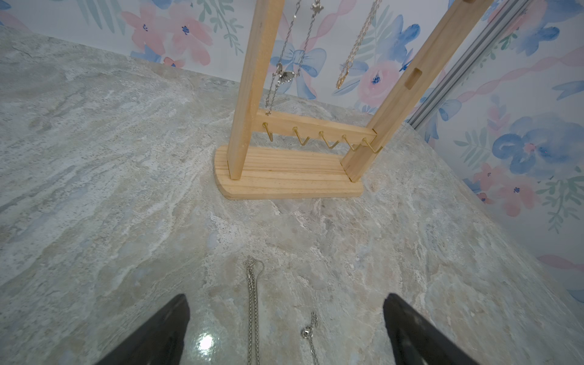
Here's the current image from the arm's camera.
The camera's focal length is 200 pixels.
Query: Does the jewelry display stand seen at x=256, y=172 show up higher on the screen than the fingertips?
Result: yes
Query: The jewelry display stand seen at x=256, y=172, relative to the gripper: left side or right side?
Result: left
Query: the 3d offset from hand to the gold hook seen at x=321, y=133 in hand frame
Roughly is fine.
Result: right 4 centimeters, then up 2 centimeters, then forward 21 centimeters
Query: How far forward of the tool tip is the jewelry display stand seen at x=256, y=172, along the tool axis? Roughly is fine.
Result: approximately 20 centimeters
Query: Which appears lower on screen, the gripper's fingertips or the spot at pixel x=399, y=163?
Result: the gripper's fingertips
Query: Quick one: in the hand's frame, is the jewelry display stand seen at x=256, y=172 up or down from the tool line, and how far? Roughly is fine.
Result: down 3 centimeters
